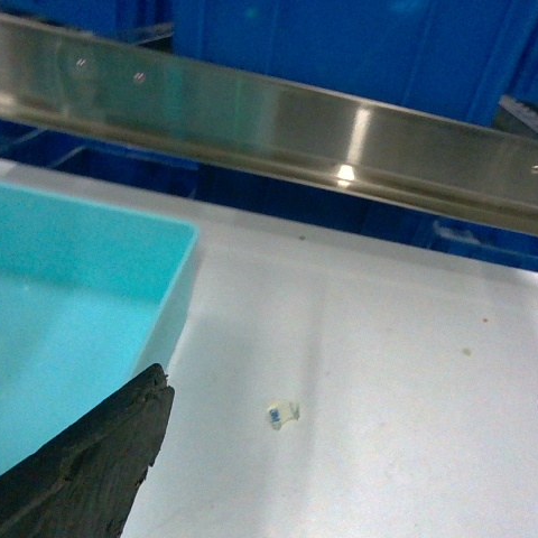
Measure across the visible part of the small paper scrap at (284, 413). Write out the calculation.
Actual size ~ 2.6 cm
Edge pixels: (269, 417), (300, 410)
Apparent size = sqrt((300 - 269)**2 + (417 - 410)**2) = 32 px
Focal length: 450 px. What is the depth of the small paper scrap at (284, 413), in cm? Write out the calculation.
Depth = focal length * actual size / apparent size = 450 * 2.6 / 32 = 36.6 cm
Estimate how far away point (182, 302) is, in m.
0.370
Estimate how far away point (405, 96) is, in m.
0.444
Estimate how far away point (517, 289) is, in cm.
55.7
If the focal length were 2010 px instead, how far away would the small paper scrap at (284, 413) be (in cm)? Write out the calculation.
Depth = focal length * actual size / apparent size = 2010 * 2.6 / 32 = 163.3 cm
